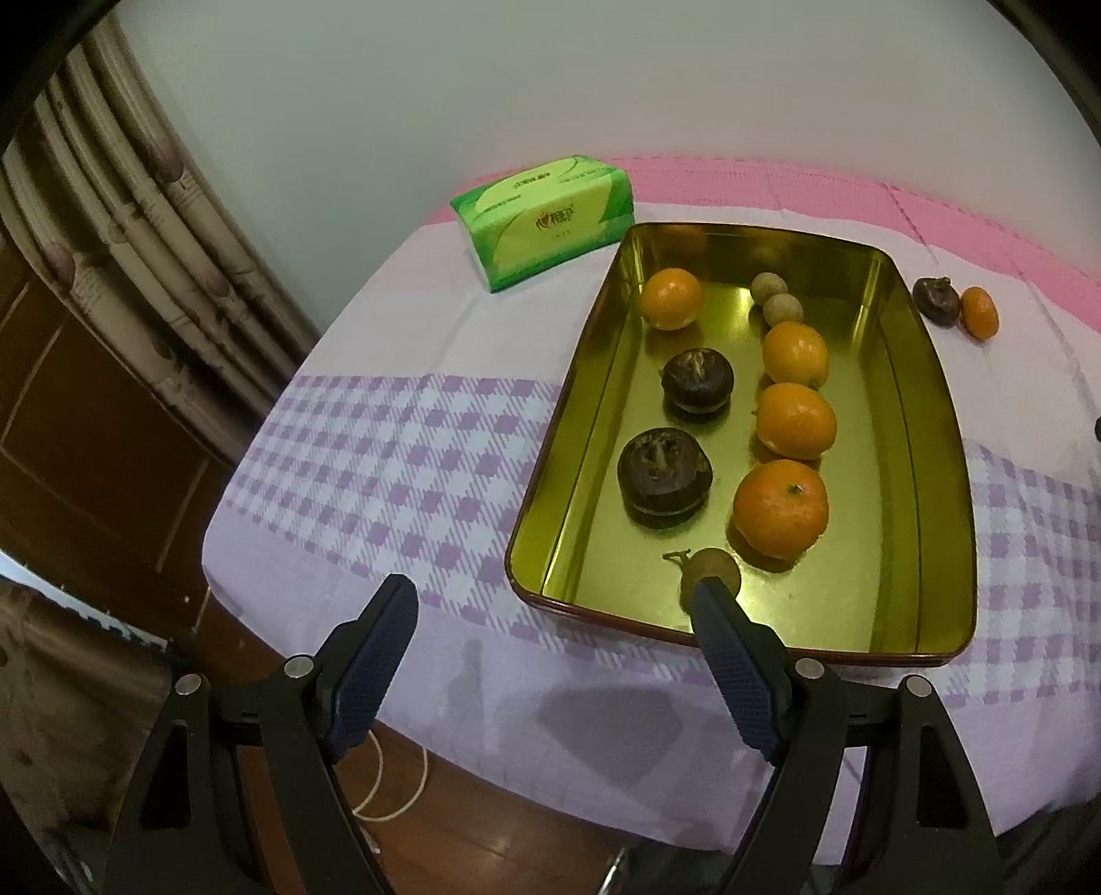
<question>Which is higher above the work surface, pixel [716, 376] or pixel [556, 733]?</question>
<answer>pixel [716, 376]</answer>
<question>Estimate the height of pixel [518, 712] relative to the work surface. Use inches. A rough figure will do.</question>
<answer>0in</answer>
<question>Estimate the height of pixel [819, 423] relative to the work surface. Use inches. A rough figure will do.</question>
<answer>1in</answer>
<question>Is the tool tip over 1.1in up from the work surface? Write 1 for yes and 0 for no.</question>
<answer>1</answer>
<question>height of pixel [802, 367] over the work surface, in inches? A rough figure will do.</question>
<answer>1in</answer>
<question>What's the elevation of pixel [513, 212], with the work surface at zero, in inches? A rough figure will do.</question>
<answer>2in</answer>
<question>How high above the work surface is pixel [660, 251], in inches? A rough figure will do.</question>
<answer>1in</answer>
